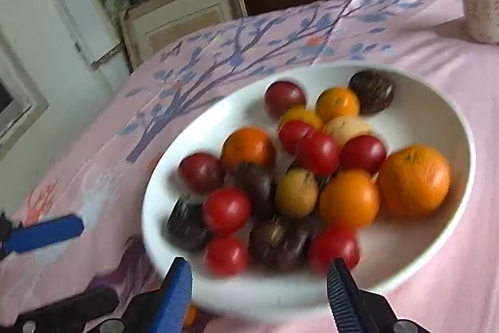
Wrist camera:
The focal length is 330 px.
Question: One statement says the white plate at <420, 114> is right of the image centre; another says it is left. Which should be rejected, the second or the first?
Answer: the second

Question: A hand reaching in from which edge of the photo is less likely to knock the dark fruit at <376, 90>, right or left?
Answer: left

